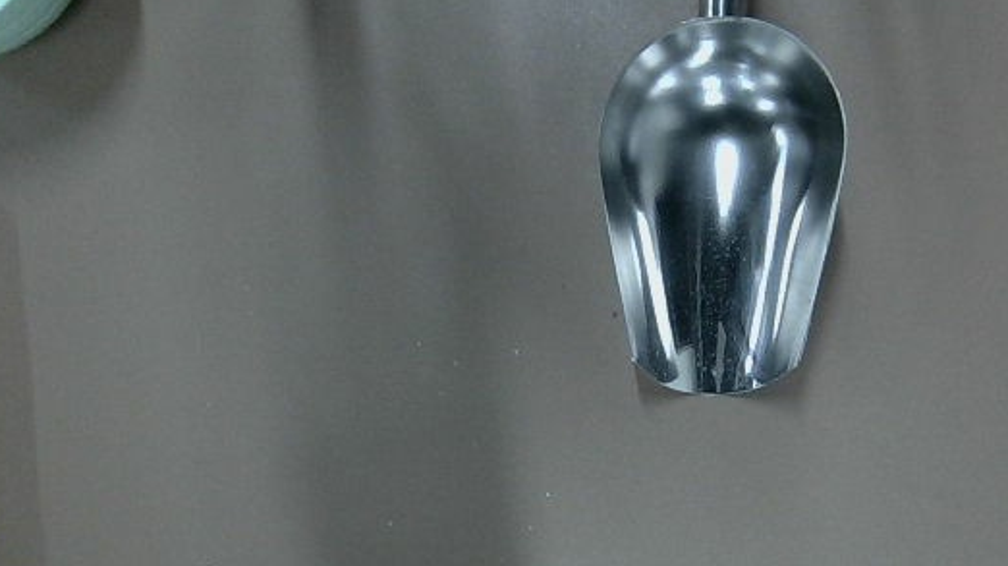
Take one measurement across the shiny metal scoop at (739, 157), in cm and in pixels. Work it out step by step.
Actual span ≈ 9.6 cm
Edge pixels: (599, 157), (844, 157)
Apparent span = 844 − 599 = 245 px
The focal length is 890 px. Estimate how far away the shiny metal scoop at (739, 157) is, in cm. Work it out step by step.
Depth = focal length × actual span ÷ apparent span = 890 × 9.6 ÷ 245 = 34.9 cm
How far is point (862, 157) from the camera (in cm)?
38.4
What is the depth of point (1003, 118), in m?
0.380
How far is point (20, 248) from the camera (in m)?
0.409
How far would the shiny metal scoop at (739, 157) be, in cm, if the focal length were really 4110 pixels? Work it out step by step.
Depth = focal length × actual span ÷ apparent span = 4110 × 9.6 ÷ 245 = 161.0 cm
